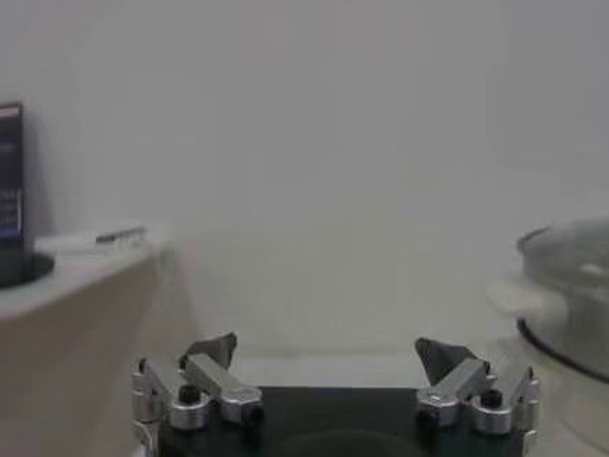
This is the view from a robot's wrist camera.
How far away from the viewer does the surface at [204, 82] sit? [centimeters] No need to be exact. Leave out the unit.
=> 72
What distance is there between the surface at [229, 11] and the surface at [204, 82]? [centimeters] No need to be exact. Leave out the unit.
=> 11
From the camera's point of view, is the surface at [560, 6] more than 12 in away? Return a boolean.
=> True
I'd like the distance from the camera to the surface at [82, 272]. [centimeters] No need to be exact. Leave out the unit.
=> 56
